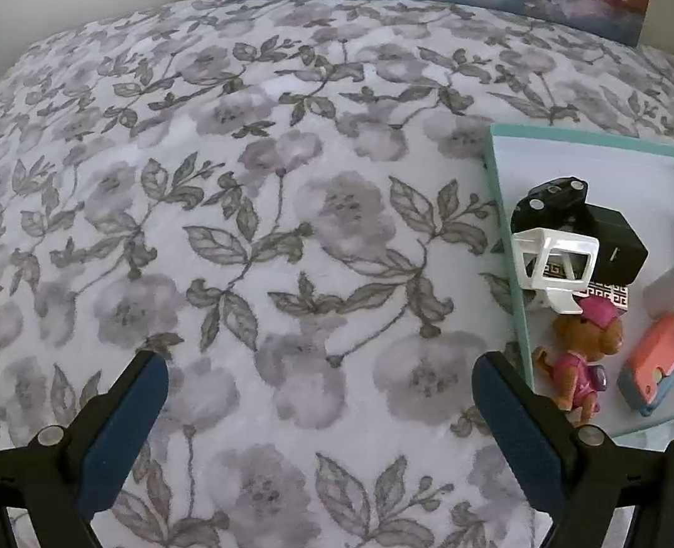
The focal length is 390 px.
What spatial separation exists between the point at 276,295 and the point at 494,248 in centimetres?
15.2

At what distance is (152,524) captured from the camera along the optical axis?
0.185m

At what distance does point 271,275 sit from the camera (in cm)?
25.5

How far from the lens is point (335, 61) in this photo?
0.347 m

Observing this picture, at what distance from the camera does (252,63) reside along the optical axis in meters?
0.358

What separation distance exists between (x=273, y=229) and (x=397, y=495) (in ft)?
0.632

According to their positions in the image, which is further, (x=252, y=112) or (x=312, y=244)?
(x=252, y=112)

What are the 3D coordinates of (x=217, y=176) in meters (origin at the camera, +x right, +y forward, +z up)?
(-0.096, 0.293, 0.078)

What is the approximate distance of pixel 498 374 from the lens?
100mm

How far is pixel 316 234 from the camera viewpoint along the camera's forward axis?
266 mm

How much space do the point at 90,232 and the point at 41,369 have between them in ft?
0.406

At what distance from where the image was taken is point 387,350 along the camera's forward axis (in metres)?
0.229

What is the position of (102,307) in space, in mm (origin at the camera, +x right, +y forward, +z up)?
(-175, 250, -28)

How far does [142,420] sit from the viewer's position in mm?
90

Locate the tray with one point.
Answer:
(505, 205)

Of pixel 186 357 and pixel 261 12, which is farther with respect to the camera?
pixel 261 12

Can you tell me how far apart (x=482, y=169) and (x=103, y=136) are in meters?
0.366

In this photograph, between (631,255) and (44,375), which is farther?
(44,375)
